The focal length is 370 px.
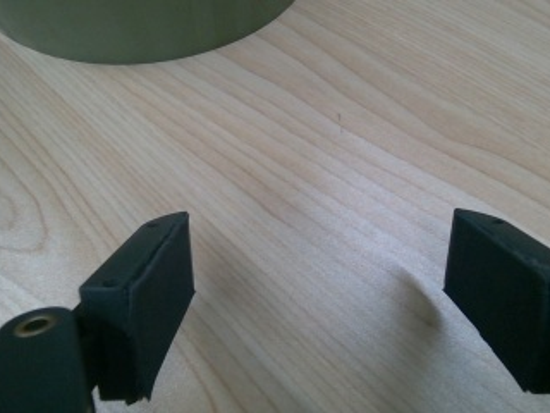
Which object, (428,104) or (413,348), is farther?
(428,104)

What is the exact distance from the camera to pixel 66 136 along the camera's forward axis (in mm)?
136

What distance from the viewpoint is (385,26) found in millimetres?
166

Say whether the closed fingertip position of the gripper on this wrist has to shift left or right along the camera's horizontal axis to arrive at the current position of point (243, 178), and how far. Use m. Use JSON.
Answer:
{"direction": "left", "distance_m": 0.024}

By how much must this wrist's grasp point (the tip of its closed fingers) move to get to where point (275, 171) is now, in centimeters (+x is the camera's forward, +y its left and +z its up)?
(1.8, 1.3, 1.9)

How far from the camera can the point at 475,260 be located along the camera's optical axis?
79mm

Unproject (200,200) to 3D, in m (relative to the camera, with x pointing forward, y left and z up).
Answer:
(0.124, 0.024, 0.002)

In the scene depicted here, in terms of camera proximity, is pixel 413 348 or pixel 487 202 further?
pixel 487 202

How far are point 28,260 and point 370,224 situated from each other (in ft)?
0.346

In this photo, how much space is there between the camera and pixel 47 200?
12.4 centimetres

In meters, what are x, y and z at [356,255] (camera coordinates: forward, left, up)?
(0.115, -0.025, -0.015)

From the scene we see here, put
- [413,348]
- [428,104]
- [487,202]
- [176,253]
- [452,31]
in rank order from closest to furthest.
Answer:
[176,253], [413,348], [487,202], [428,104], [452,31]

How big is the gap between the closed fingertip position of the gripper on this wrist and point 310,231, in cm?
0.7

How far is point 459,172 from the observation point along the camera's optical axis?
0.129 meters

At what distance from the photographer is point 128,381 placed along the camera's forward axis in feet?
0.212

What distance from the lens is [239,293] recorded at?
0.359 feet

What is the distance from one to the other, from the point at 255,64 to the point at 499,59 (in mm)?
105

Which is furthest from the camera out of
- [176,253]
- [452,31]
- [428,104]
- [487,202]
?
[452,31]

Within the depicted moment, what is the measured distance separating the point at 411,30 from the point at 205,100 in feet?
0.323

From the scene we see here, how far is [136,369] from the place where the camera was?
64 mm

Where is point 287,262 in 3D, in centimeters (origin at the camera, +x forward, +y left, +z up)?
(11.4, -0.4, -1.7)

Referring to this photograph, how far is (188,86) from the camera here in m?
0.148

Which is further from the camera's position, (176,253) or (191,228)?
(191,228)

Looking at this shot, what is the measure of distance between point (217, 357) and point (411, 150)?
9.5cm

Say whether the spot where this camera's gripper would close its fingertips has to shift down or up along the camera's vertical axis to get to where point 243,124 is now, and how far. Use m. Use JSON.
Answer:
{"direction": "up", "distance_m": 0.037}

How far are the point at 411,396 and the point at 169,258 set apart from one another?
7.2 cm

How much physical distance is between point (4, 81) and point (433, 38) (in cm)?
17.9
